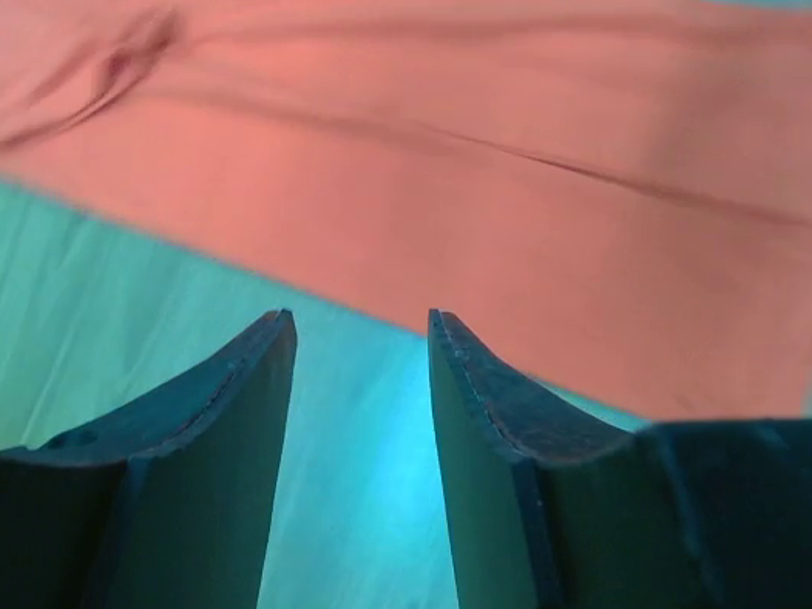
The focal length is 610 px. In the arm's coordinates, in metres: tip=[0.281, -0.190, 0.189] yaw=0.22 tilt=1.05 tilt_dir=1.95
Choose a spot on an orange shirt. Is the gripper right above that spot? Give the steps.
Orange shirt: pixel (426, 170)
Going straight down, the gripper lands at: (463, 329)
Error right in the image ≈ -0.017 m
Error up in the image ≈ 0.086 m
Image right, in the arm's axes = (cos(yaw), sin(yaw)) = (cos(0.22), sin(0.22)) = (0.976, 0.218)
Image up, in the arm's axes = (-sin(yaw), cos(yaw)) = (-0.218, 0.976)
Move = error right * image right + error up * image up = -0.017 * (0.976, 0.218) + 0.086 * (-0.218, 0.976) = (-0.035, 0.080) m
New position = tip + move = (0.281, -0.190) + (-0.035, 0.080) = (0.246, -0.110) m
Distance to move = sqrt((-0.035)^2 + 0.080^2) = 0.087 m
Lined up (within 0.02 m)? 0.087 >= 0.02, so no
